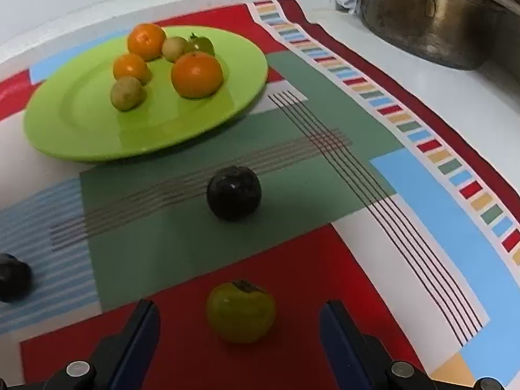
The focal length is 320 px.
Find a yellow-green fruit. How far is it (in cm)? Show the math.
Pixel: (241, 311)
Edge pixels: (206, 312), (276, 312)
Apparent size = 276 - 206 = 70 px
Actual size ≈ 2.9 cm
Distance from the camera = focal length * actual size / apparent size = 320 * 2.9 / 70 = 13.3 cm
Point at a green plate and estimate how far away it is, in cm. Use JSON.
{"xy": [51, 140], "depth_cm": 20.8}
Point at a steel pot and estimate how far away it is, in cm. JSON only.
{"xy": [430, 9], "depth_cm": 26.1}
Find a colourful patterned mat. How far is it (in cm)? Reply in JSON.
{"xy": [419, 182], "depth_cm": 19.5}
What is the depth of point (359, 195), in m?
0.189
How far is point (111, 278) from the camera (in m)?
0.160
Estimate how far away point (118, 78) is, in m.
0.250
